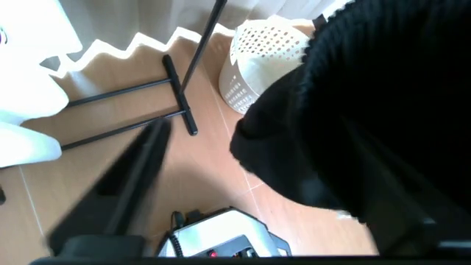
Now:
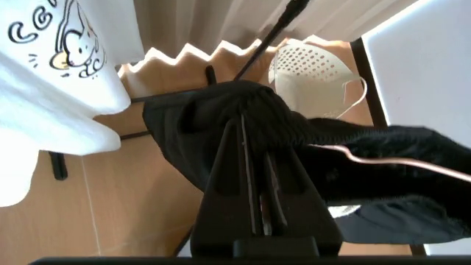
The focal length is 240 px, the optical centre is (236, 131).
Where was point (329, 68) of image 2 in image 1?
[294, 45]
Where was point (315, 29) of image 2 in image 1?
[275, 8]
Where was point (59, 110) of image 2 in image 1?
out of view
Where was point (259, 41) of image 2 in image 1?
[217, 24]
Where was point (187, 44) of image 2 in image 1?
[137, 34]
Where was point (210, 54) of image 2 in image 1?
[165, 42]
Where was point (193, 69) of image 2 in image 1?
[148, 61]
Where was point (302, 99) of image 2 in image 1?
[270, 81]
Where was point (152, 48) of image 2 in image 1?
[98, 40]
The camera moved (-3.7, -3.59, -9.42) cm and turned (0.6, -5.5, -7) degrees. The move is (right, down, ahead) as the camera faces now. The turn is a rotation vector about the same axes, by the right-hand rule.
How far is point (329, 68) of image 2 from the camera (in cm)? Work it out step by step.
Match in image 1: (294, 45)
Lens distortion: small
Without the rotation = (294, 45) rotated by (-0.6, 5.5, 7) degrees = (329, 55)
Disparity in y = 55 − 68 = -13 px
Pixels from centre = 55 − 131 = -76 px
Depth = (focal length × move down − pixels from centre × move ahead) / disparity = (240 × (-3.59) − (-76) × (-9.42)) / (-13) = (-861.6 − 715.92) / (-13) = -1577.52 / (-13) = 121.3 cm
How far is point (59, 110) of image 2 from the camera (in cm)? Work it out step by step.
Match in image 1: out of view, so can't triangulate
Estimated depth ≈ 39.6 cm
